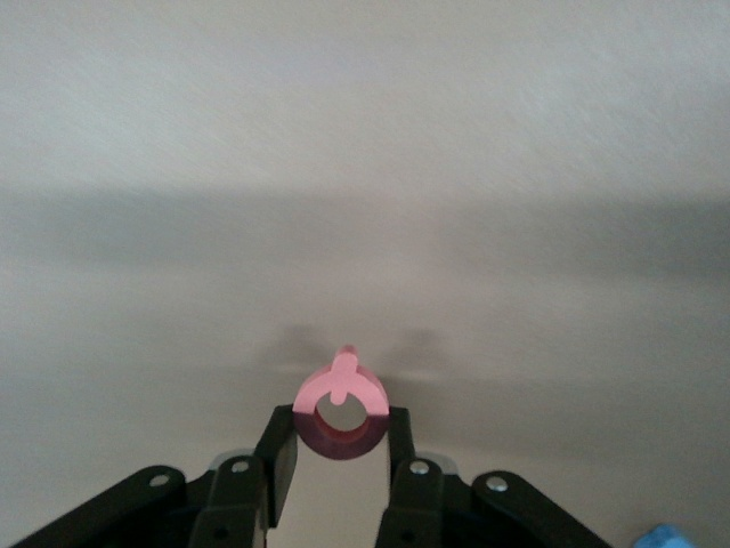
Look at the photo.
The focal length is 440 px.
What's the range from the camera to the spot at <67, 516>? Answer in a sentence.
That's 9.6 cm.

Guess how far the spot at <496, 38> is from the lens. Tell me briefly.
15.7 cm.

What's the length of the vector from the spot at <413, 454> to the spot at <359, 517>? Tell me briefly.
Roughly 10.3 cm in a straight line.

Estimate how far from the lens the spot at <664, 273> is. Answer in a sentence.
The spot at <664, 273> sits about 17.1 cm away.

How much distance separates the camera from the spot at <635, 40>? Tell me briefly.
About 15.3 cm.

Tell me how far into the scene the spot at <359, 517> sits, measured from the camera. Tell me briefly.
Somewhere near 20.7 cm.

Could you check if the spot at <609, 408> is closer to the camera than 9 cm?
No

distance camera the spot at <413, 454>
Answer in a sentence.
The spot at <413, 454> sits about 12.7 cm away.

